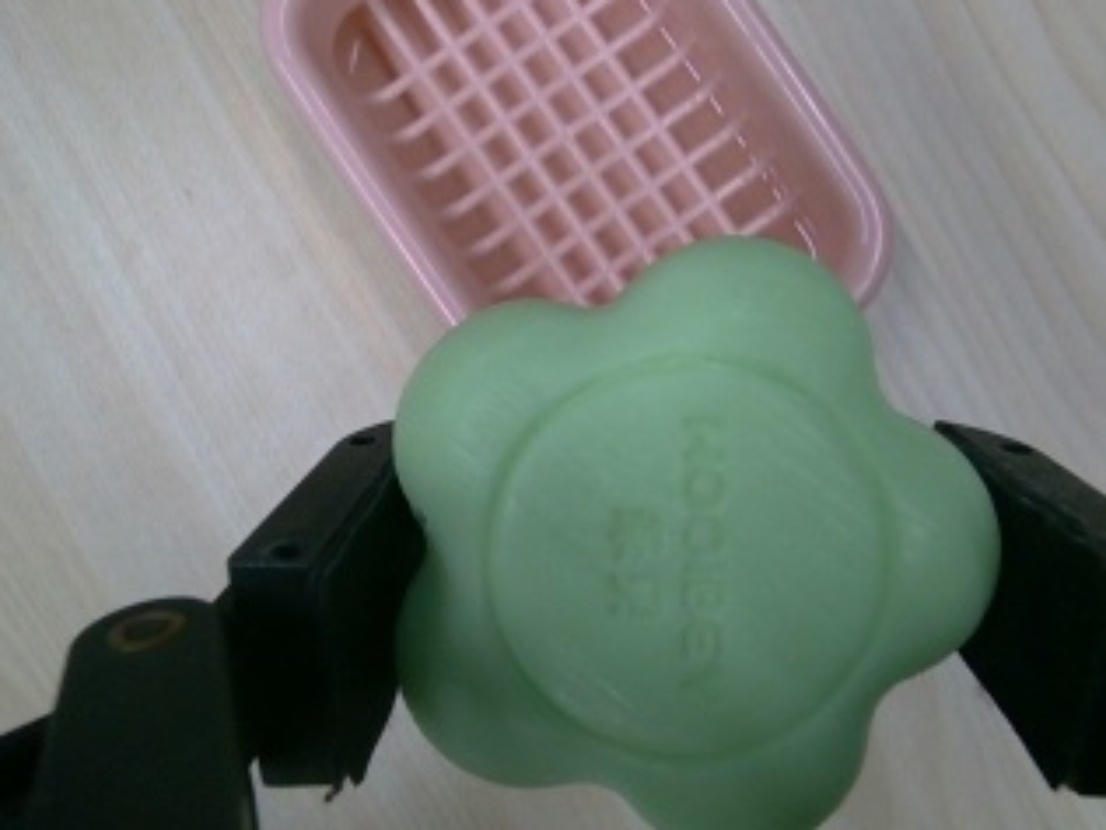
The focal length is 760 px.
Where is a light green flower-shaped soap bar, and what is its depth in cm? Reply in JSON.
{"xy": [712, 537], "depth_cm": 6.7}
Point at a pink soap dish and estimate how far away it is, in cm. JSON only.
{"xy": [561, 131], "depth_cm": 16.1}
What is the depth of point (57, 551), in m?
0.18
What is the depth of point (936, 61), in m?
0.18
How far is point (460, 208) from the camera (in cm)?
16.0
